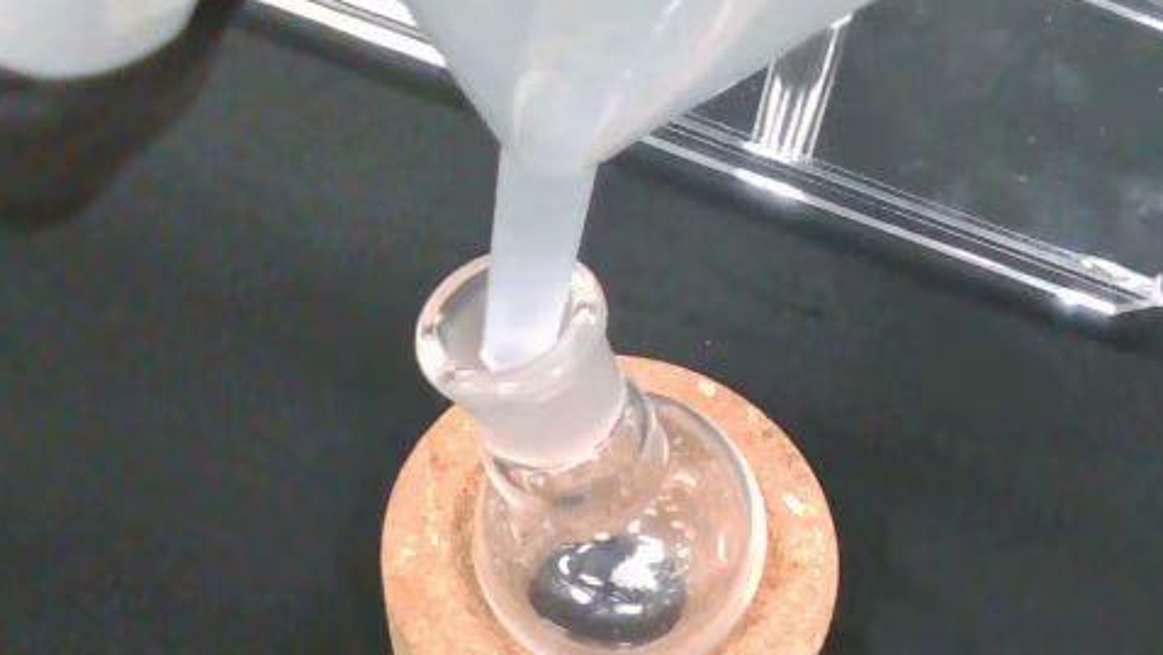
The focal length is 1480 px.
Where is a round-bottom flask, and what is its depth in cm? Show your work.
Location: (616, 517)
Opposite edges: (480, 493), (717, 429)
Apparent span = sqrt((717 - 480)^2 + (493 - 429)^2) = 245 px
Physical span ≈ 4.1 cm
Distance = focal length * physical span / apparent span = 1480 * 4.1 / 245 = 24.8 cm
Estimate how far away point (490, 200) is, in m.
0.314
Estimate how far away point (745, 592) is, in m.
0.253
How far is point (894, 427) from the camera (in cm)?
31.0
